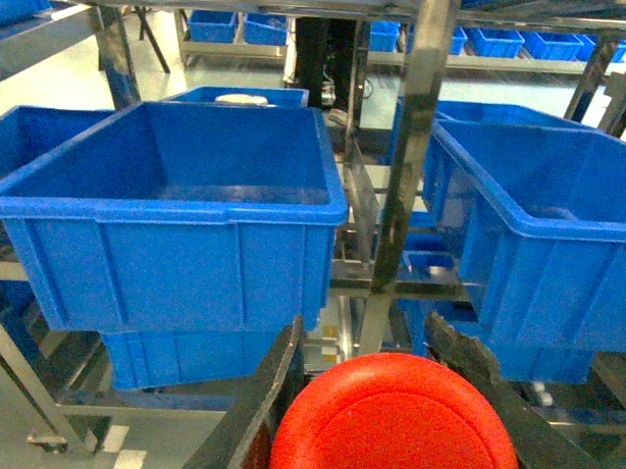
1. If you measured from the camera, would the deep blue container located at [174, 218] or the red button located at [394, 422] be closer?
the red button
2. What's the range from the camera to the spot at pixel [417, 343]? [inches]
37.2 inches
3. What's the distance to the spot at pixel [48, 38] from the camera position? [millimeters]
902 millimeters
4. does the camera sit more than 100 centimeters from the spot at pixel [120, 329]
no
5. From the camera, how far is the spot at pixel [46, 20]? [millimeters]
908 millimeters
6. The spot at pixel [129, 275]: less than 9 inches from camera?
no
